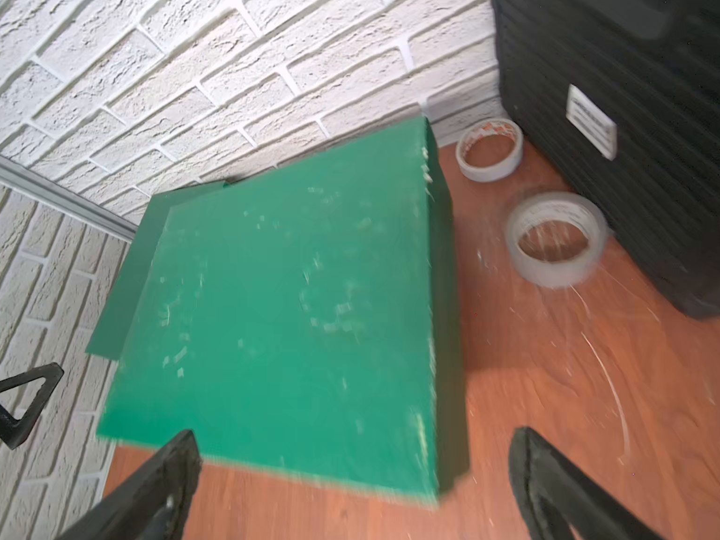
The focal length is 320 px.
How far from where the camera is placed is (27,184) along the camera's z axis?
25.61 inches

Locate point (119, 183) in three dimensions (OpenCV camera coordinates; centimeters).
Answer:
(-53.0, -17.8, 69.2)

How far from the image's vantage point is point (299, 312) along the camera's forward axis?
247mm

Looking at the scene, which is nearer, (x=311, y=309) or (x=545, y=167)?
(x=311, y=309)

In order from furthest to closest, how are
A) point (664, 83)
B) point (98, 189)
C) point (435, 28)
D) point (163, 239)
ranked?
point (98, 189) → point (435, 28) → point (163, 239) → point (664, 83)

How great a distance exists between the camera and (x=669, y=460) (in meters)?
0.287

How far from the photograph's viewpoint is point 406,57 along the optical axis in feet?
1.506

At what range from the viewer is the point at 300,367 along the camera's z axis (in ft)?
0.748

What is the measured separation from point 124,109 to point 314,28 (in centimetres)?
35.9

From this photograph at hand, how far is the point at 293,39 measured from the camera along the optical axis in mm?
440

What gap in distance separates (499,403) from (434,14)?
0.461 meters

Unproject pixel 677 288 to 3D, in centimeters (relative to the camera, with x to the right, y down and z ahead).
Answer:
(28.4, 1.5, 28.2)

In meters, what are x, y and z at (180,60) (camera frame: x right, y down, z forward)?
(-0.266, -0.289, 0.465)

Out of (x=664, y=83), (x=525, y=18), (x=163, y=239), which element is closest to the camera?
(x=664, y=83)

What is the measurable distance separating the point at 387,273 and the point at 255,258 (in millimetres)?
139

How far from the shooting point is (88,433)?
688 mm

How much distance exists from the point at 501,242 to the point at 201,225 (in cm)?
38.0

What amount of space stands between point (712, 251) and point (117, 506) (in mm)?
347

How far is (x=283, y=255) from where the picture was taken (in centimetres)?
28.0

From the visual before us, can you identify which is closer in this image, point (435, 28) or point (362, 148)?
point (362, 148)

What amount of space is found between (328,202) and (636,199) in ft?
0.894

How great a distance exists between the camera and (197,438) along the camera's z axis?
0.249 metres

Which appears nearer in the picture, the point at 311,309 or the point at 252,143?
the point at 311,309
